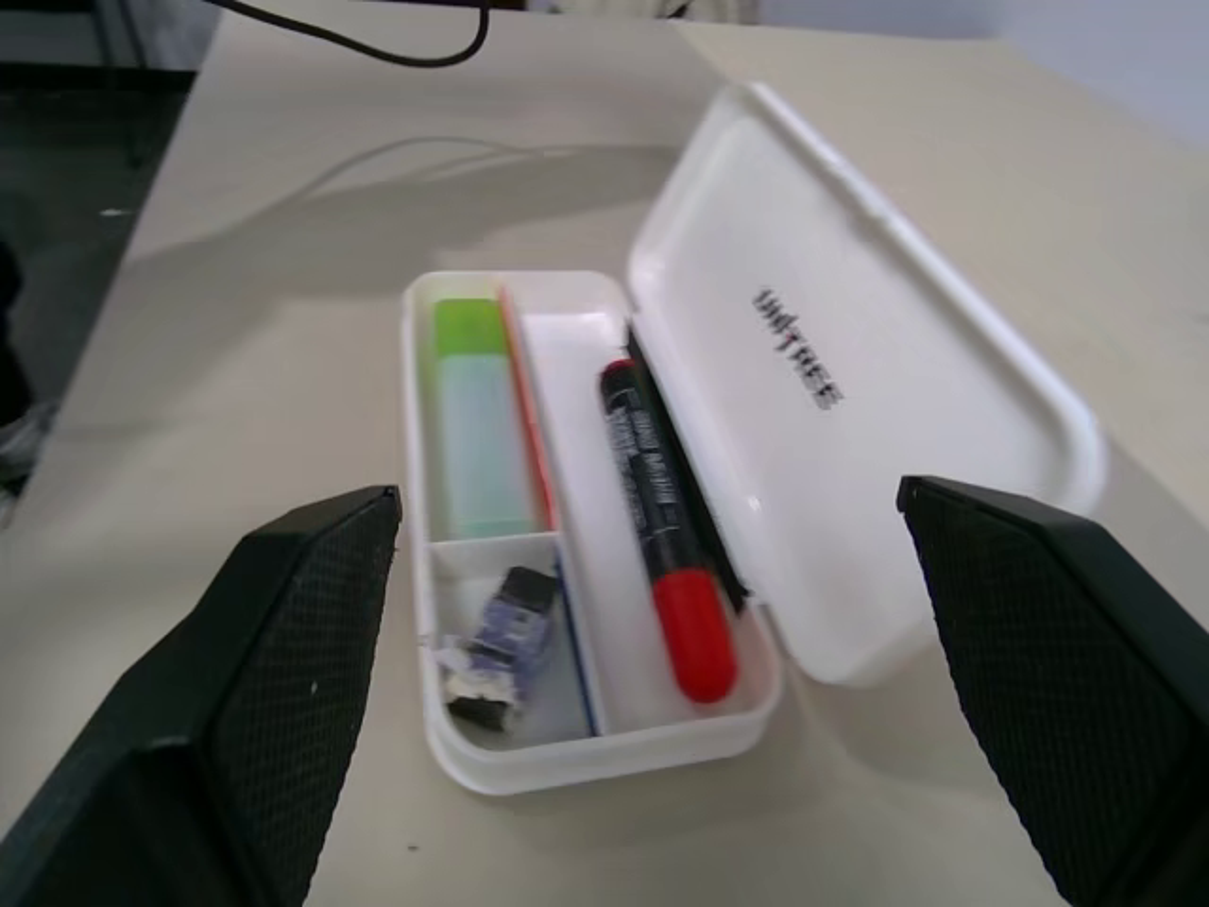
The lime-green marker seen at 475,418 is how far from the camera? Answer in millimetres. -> roughly 236 millimetres
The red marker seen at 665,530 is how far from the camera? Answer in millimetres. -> roughly 205 millimetres
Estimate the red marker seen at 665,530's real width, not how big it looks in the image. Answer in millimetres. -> roughly 15 millimetres
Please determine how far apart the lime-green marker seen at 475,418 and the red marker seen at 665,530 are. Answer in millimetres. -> roughly 72 millimetres
